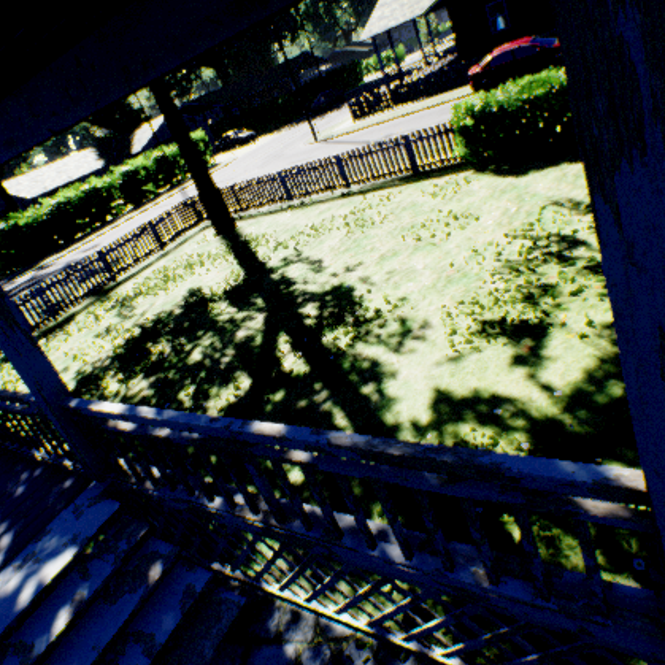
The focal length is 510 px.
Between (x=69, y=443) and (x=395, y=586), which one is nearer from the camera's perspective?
(x=395, y=586)

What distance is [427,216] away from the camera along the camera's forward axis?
38.6 feet

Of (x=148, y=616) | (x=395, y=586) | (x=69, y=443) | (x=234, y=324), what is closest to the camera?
(x=395, y=586)

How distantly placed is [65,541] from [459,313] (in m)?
5.72

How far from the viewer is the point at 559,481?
2334 mm

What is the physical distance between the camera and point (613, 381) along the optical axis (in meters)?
5.63

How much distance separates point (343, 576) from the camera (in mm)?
4007

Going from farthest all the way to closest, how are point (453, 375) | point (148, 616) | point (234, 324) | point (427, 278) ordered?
point (234, 324), point (427, 278), point (453, 375), point (148, 616)

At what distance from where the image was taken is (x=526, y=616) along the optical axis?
307cm

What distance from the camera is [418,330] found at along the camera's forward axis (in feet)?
25.6

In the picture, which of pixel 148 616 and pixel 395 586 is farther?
pixel 148 616

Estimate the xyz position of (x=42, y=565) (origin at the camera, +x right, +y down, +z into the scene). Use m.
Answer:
(-2.56, 2.02, 4.54)

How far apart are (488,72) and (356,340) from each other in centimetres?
2009

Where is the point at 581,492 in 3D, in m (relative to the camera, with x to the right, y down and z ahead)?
(1.04, 0.66, 2.32)

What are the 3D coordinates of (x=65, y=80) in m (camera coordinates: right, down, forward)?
(-1.37, -1.30, 2.38)

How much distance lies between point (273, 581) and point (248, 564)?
0.34 metres

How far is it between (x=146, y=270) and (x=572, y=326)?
580 inches

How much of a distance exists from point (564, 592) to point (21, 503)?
17.8 ft

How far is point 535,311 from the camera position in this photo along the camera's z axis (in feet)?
23.3

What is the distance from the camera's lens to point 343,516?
3882 mm

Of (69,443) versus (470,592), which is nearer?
(470,592)

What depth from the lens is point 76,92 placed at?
2.40m

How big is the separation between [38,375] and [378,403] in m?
3.92
